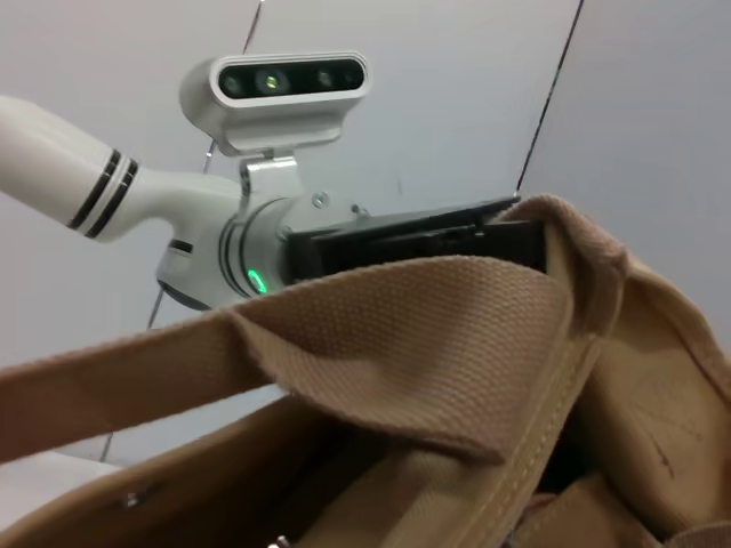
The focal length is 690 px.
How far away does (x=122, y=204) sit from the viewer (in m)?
0.43

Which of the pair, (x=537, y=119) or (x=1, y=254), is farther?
(x=537, y=119)

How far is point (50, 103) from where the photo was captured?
751mm

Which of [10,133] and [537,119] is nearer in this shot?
[10,133]

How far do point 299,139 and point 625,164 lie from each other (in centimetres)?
55.3

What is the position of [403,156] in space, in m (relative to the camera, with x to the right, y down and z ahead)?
(0.039, -0.154, 0.897)

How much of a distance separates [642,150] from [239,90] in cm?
58.8

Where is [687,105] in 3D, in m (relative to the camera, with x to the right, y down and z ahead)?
(0.323, -0.176, 0.721)

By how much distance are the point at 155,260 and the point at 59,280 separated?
4.01 inches

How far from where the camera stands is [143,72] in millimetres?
781

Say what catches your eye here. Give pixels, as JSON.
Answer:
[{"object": "handle", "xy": [400, 331]}]

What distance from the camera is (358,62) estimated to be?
0.33m

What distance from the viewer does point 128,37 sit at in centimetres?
77.3

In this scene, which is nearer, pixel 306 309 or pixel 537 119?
pixel 306 309

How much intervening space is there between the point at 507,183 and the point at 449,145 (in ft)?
0.33

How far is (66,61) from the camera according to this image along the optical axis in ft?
2.47

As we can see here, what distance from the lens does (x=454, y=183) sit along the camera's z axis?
0.92 meters

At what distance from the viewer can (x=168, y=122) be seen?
31.31 inches
